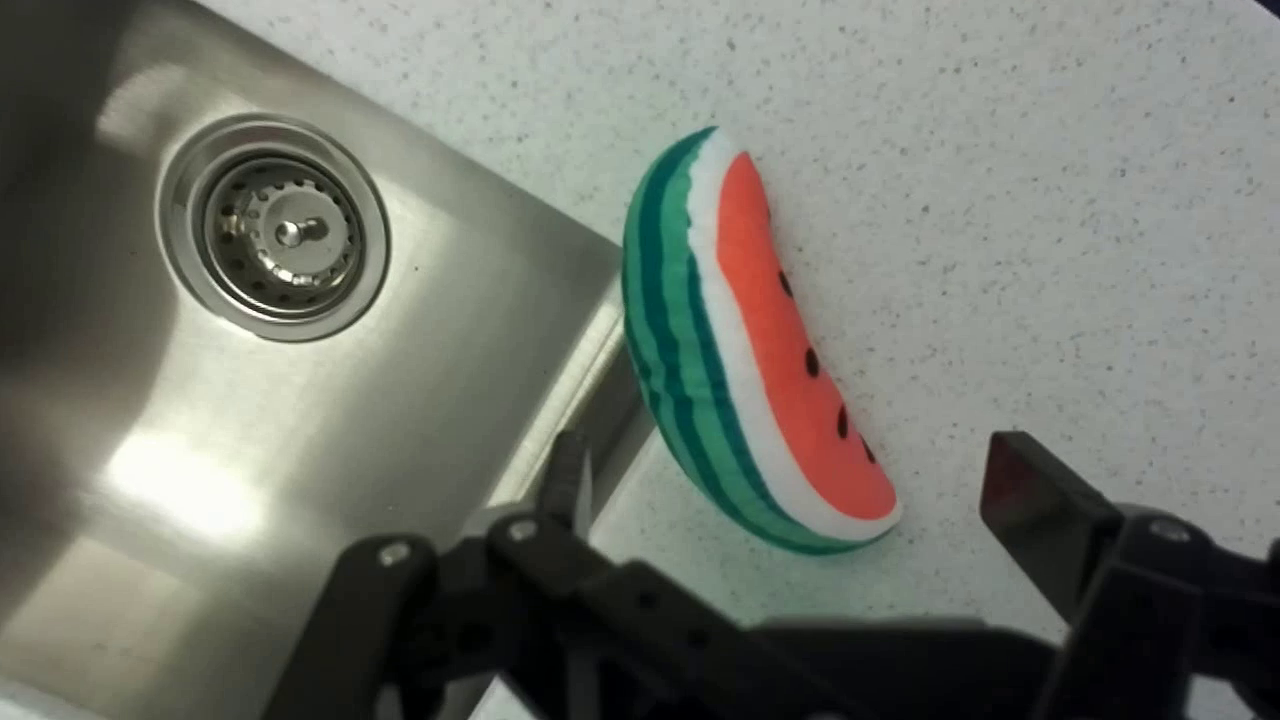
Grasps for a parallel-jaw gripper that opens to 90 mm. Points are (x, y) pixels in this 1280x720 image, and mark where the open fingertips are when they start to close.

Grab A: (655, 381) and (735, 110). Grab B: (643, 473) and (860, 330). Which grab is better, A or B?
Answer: B

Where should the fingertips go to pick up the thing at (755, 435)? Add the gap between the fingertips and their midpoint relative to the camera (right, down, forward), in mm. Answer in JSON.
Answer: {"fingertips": [[620, 425], [846, 323]], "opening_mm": 72, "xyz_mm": [25, 4, 214]}

